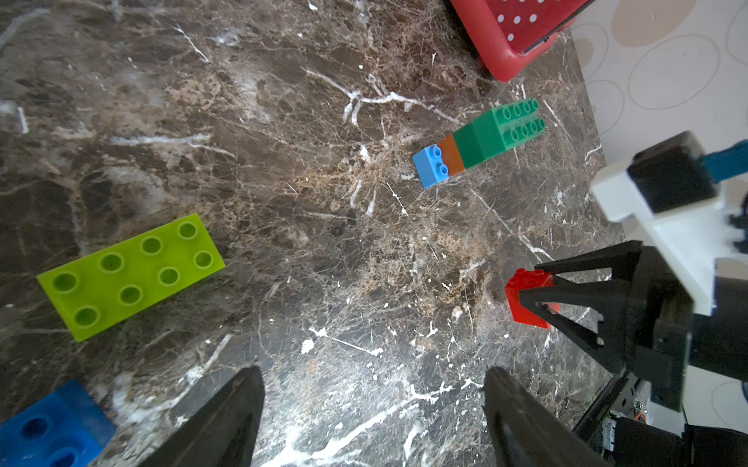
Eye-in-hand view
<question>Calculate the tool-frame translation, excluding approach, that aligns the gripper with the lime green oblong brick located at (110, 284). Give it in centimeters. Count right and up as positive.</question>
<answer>-12.0, 1.4</answer>
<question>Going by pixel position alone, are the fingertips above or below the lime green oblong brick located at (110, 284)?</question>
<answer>below</answer>
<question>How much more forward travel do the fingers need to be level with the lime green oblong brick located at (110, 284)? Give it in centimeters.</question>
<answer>3.5</answer>
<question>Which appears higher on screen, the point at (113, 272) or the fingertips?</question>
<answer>the point at (113, 272)</answer>
